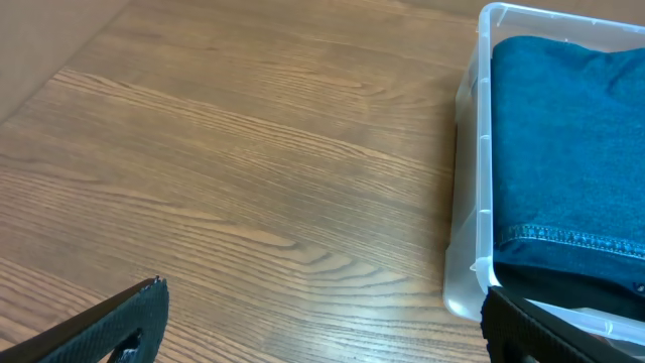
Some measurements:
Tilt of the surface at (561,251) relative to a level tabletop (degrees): 80
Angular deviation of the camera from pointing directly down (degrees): 31
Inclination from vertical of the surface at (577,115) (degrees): 85
